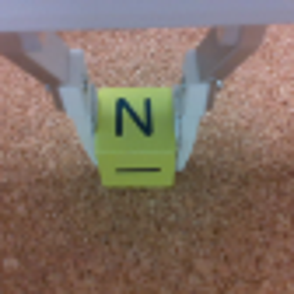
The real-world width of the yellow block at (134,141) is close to 3.4 centimetres.
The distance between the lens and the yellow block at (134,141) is 16.3 centimetres.
